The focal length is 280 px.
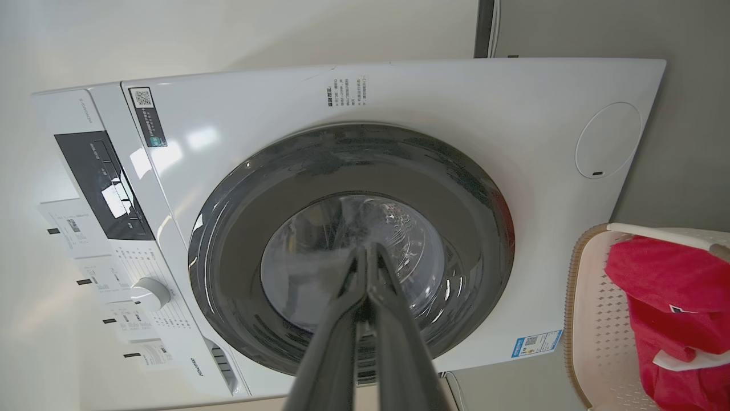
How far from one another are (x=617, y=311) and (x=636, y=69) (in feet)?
1.07

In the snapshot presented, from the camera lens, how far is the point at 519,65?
32.0 cm

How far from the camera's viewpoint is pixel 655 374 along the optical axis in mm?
345

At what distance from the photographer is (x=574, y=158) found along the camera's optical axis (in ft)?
1.24

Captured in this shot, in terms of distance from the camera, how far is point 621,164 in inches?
15.28

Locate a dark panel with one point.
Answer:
(103, 188)

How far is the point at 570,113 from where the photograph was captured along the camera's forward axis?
349 millimetres

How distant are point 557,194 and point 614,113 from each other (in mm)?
123

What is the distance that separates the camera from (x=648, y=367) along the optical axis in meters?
0.35

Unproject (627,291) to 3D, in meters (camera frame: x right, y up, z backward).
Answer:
(0.339, -0.112, -0.348)

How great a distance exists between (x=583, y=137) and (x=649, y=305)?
0.22 meters

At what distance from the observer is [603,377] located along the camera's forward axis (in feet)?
1.33

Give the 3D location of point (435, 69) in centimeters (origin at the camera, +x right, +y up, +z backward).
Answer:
(8.0, 15.2, -31.3)

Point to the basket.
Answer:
[592,319]

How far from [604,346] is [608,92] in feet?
1.18

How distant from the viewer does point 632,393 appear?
383 millimetres
